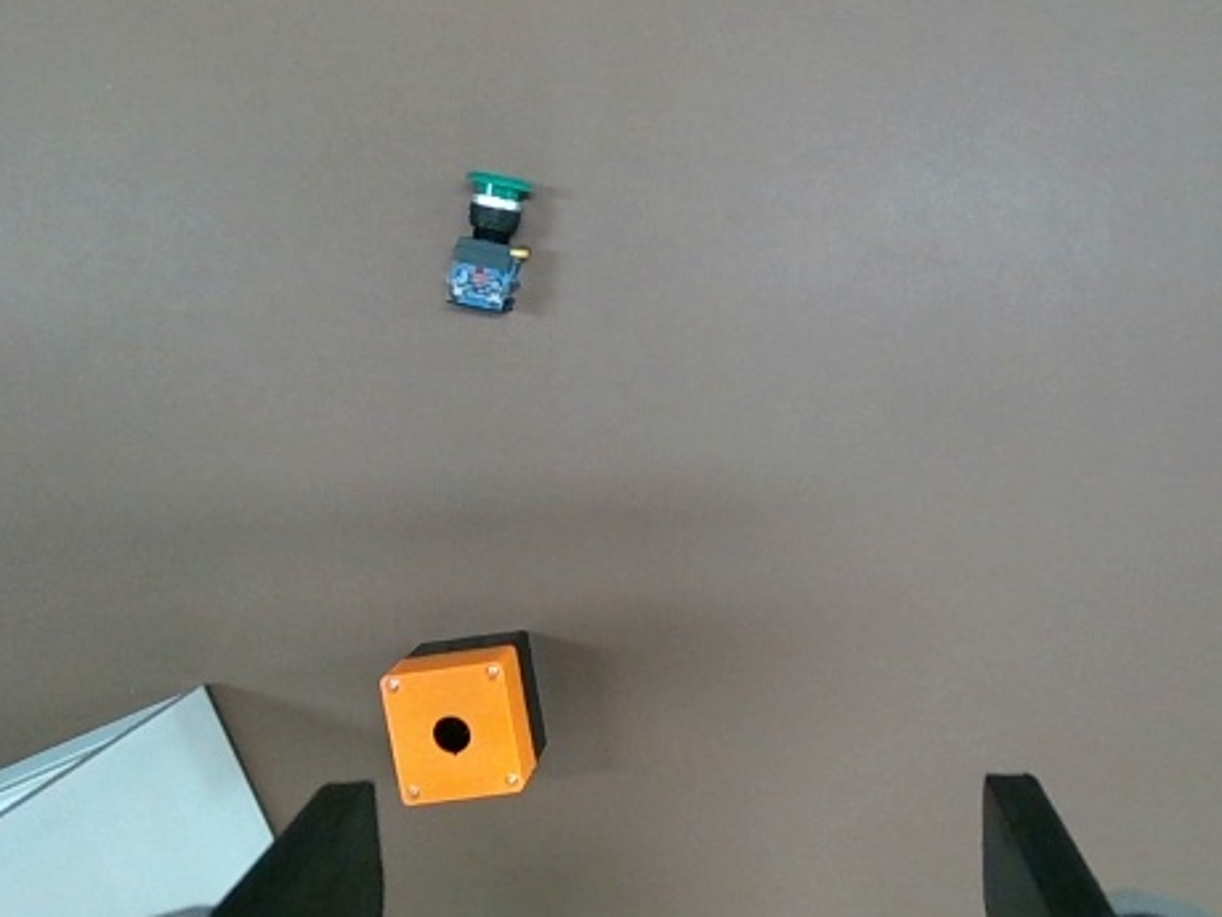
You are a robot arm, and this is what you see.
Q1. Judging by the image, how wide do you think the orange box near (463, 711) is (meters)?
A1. Probably around 0.089 meters.

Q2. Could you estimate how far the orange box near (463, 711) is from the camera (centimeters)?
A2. 58.7 centimeters.

